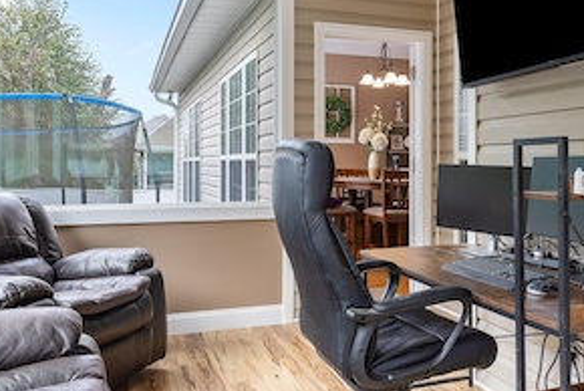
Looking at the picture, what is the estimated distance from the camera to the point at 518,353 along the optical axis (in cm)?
171

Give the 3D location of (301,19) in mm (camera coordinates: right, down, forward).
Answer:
(73, -1264, 3987)

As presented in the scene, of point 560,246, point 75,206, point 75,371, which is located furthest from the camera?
point 75,206

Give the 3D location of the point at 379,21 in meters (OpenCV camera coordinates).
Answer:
(0.66, -1.31, 4.13)

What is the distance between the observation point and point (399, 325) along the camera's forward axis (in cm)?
218

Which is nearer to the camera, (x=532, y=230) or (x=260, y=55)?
(x=532, y=230)

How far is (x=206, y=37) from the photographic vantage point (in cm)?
450

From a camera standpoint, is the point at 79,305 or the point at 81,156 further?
the point at 81,156

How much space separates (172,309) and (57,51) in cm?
184

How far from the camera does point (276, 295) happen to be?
415cm

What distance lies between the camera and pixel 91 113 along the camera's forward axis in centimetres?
385

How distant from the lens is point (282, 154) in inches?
78.6

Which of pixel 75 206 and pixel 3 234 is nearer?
pixel 3 234

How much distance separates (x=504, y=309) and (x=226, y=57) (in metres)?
3.41

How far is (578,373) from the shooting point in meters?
2.31

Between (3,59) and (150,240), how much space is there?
145cm

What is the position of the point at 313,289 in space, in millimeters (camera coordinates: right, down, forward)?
(80, 311, 1982)

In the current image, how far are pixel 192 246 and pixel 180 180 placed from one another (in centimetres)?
49

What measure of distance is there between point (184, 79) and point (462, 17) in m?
2.37

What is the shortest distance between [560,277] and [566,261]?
46mm

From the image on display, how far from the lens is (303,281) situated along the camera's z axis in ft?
6.75

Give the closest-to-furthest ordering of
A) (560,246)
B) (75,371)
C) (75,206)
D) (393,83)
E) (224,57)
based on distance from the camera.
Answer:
1. (560,246)
2. (75,371)
3. (75,206)
4. (224,57)
5. (393,83)

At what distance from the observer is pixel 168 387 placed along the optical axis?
3101mm
